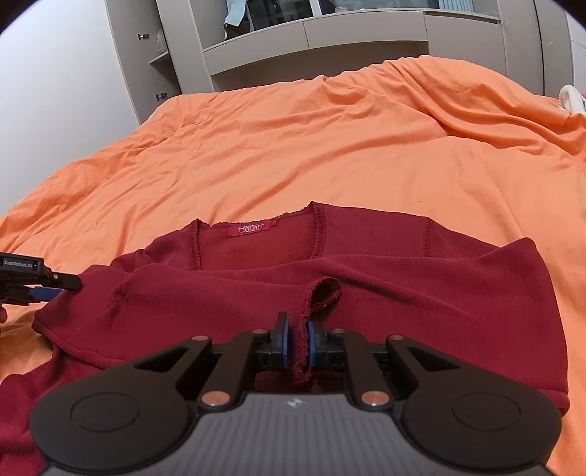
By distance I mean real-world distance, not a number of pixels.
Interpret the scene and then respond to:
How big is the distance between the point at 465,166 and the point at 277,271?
0.30m

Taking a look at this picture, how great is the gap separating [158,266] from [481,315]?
0.872 ft

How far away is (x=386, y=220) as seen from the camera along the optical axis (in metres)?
0.25

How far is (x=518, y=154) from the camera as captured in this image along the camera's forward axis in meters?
0.32

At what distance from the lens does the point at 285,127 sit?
2.036 feet

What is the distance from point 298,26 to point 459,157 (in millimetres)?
1391

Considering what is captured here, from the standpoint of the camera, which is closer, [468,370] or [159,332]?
[468,370]

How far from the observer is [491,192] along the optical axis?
24.6 centimetres

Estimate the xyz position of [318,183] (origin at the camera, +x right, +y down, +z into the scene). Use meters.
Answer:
(0.032, -0.097, 0.363)

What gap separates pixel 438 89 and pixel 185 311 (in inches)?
25.08

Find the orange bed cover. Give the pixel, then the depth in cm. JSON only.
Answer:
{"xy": [329, 147], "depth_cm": 44.6}

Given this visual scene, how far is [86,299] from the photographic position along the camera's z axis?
23.0 centimetres

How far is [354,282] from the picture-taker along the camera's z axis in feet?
0.60

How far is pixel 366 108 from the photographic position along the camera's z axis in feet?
1.79

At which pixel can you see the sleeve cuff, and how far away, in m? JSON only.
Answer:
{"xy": [322, 292], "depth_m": 0.169}

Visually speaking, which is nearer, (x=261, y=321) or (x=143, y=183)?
(x=261, y=321)

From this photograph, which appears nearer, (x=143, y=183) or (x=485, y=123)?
(x=485, y=123)

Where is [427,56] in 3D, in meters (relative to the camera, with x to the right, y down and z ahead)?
(0.330, -0.492, 0.482)

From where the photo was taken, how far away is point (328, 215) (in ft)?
0.90
